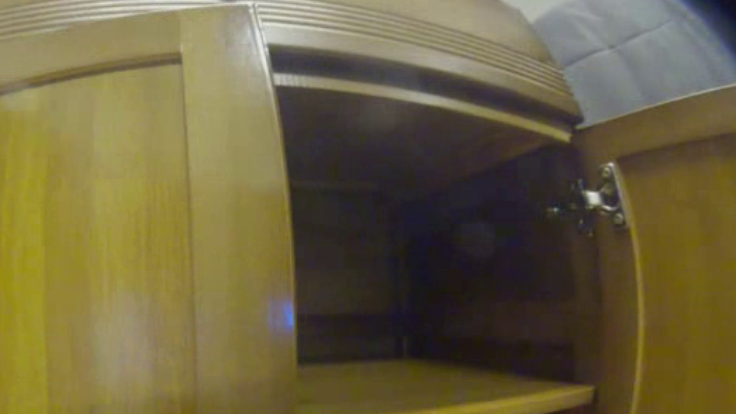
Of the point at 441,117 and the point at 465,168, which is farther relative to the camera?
the point at 465,168

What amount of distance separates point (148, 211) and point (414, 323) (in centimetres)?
51.0

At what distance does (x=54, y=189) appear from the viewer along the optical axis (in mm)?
169

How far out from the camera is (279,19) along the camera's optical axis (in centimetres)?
28.0

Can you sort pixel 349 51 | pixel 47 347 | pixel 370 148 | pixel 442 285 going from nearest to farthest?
1. pixel 47 347
2. pixel 349 51
3. pixel 370 148
4. pixel 442 285

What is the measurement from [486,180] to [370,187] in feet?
0.588

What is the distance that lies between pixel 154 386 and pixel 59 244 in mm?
84

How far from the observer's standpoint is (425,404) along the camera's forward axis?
0.970ft

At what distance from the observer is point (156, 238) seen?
0.173m

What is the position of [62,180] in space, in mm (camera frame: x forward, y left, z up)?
(171, 133, 21)

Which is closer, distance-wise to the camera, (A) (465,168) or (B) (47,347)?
(B) (47,347)

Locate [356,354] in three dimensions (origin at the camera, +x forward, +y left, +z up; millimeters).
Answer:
(602, 9, -227)

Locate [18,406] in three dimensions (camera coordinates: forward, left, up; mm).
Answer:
(133, 148, -96)

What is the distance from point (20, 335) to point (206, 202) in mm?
109

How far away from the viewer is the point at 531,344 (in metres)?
0.417

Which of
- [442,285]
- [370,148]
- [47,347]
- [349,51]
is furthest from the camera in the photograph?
[442,285]

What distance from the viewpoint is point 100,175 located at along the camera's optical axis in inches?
6.94

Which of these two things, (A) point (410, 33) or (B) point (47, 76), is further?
(A) point (410, 33)

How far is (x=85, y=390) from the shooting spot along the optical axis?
14.4cm

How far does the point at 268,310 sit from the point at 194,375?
0.042 metres

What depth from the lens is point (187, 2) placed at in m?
0.259

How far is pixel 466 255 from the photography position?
1.779 feet

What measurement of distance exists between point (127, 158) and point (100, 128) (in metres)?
0.024
